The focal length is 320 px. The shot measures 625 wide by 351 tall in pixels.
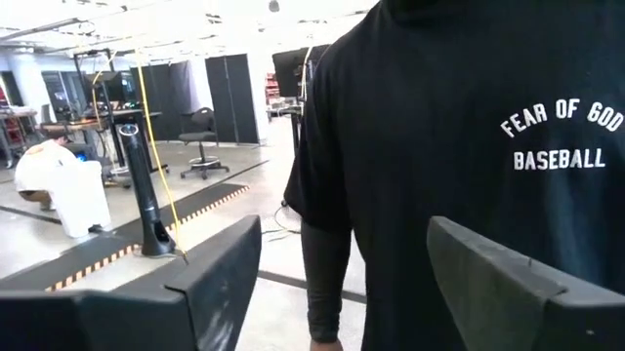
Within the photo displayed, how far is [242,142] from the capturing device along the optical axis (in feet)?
19.754

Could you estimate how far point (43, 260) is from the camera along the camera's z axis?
2481 mm

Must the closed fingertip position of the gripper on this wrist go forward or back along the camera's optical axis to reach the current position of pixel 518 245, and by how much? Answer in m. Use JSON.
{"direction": "forward", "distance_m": 0.149}

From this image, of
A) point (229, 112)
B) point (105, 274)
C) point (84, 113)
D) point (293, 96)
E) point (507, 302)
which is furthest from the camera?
point (229, 112)

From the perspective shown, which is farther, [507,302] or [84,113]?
[84,113]

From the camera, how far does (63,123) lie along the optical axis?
4.364 meters

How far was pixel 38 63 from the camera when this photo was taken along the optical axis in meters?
4.689

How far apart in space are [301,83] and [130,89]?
2277 mm

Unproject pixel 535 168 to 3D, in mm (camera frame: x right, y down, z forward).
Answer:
(179, -7, 257)

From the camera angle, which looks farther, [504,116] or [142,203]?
[142,203]

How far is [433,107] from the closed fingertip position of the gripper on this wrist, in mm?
217

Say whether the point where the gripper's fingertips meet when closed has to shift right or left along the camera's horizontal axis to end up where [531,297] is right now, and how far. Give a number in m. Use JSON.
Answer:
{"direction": "right", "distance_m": 0.031}

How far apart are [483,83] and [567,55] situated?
67 millimetres

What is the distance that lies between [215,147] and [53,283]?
4.115 meters

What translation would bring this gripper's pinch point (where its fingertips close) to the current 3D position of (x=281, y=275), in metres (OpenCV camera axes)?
(-0.253, 0.656, 2.053)

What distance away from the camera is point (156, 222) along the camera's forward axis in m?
2.555

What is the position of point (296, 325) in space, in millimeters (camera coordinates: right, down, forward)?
(-113, 808, 1716)

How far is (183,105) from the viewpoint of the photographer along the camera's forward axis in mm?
5440

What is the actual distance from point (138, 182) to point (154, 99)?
3.661 m

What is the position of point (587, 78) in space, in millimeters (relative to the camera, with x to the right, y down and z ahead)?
(222, -81, 256)

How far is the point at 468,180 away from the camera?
275mm

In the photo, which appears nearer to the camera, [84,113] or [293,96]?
[293,96]

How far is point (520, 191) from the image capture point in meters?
0.259

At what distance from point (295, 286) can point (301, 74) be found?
1.781 metres

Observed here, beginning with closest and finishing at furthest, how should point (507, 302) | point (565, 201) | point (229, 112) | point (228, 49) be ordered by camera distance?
point (507, 302) → point (565, 201) → point (228, 49) → point (229, 112)

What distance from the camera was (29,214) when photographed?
344.0 centimetres

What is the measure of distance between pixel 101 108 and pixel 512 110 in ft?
14.722
